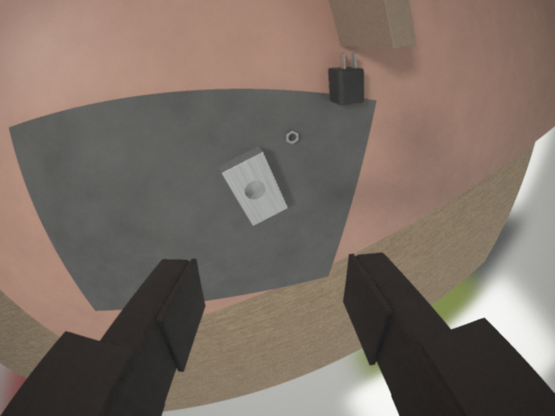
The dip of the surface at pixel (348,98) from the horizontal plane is 2°.
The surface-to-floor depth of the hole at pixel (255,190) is 1.1 cm.
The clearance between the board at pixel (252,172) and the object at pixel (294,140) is 2.7 cm.
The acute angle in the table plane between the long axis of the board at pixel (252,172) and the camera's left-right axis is 69°.
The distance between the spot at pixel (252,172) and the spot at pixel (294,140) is 5.4 cm.
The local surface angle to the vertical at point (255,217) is 90°.
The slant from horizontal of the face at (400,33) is 0°.
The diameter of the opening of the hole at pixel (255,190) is 2.2 cm.
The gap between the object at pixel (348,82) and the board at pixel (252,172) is 8.7 cm.
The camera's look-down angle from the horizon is 51°.
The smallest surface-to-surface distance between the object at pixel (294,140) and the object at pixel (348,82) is 4.8 cm.
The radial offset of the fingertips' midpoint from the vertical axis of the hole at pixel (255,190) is 5.8 cm.
